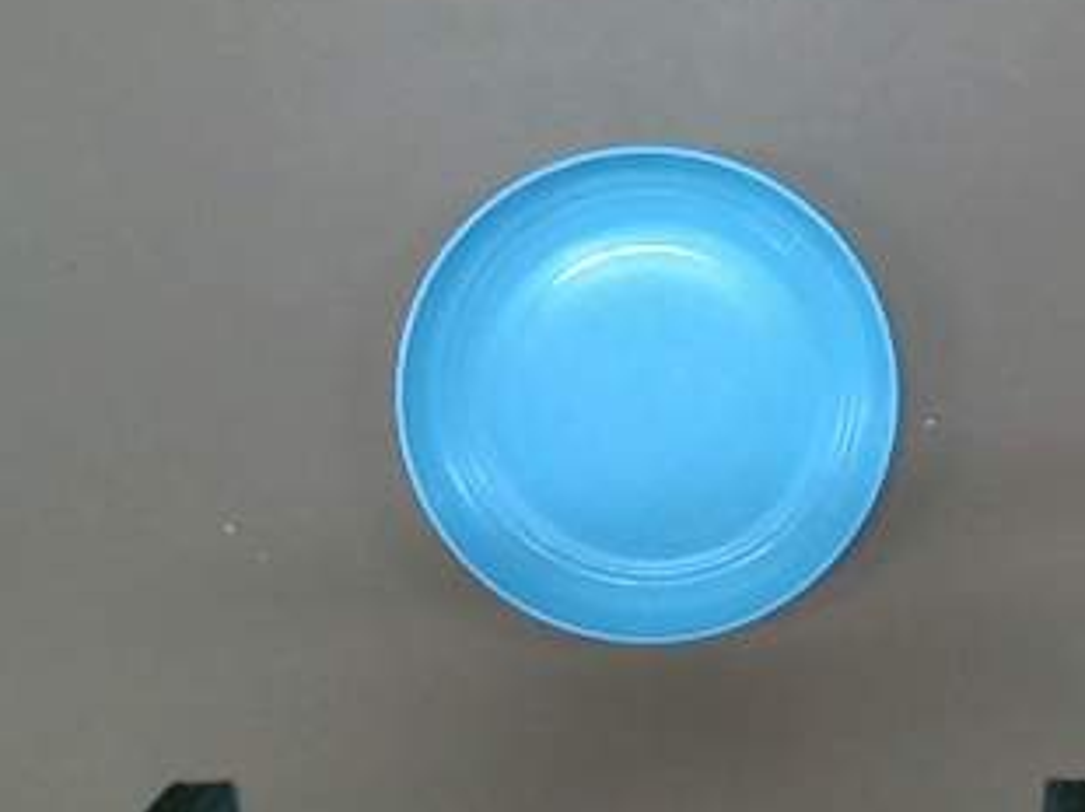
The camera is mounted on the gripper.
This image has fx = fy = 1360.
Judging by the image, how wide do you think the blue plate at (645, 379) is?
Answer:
7.8 inches
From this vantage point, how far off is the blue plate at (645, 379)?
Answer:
21.7 inches
